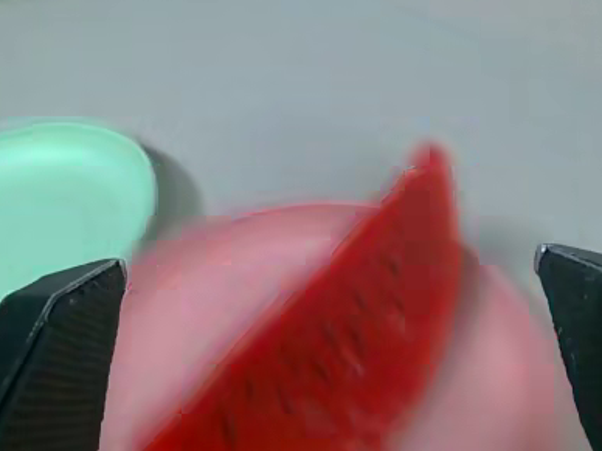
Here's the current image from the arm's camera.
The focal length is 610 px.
The distance between the lens and point (275, 378) is 197 mm.
Out of point (463, 250) and point (253, 191), closest to the camera is point (463, 250).
In this photo, of point (464, 262) and point (306, 364), the more distant one is point (464, 262).
